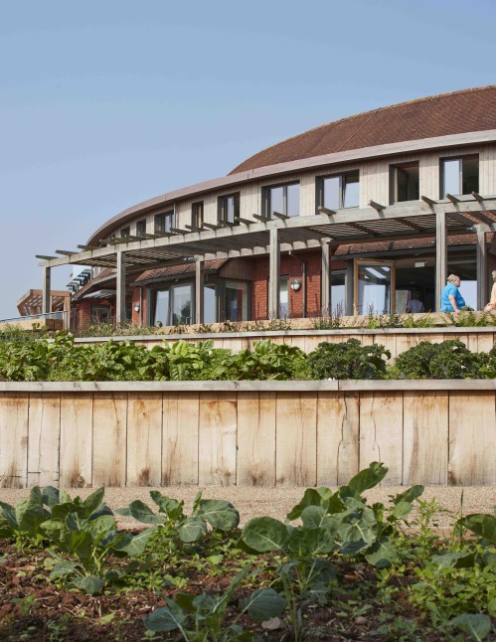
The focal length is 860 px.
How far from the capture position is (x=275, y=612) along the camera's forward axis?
2389 mm

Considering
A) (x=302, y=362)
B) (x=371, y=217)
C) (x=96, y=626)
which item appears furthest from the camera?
(x=371, y=217)

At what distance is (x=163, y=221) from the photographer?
3153 centimetres

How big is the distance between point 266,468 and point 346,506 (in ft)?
10.2

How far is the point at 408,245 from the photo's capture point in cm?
2449

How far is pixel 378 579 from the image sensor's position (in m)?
2.94

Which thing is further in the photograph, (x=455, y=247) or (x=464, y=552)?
(x=455, y=247)

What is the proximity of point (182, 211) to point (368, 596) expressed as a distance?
27.7 meters

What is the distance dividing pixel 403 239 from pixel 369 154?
258 cm

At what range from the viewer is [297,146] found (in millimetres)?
31566

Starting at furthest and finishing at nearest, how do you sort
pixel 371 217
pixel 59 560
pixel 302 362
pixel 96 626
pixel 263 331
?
pixel 371 217 → pixel 263 331 → pixel 302 362 → pixel 59 560 → pixel 96 626

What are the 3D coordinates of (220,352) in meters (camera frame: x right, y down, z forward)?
(-0.25, 0.29, 7.77)

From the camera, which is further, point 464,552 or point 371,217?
point 371,217

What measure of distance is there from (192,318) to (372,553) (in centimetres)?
2629

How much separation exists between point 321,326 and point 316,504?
10796 mm

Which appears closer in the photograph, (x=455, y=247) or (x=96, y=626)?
(x=96, y=626)

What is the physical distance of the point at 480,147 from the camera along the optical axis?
23.2 meters

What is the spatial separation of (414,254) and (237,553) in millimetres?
22428

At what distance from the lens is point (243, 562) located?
10.4 feet

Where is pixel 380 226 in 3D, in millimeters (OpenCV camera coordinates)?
(3459, -2474, 22679)

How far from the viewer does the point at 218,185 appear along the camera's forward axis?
27.7 meters

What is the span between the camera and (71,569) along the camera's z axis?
2.98 m

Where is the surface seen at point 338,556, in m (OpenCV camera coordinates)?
(0.34, 0.88, 3.17)
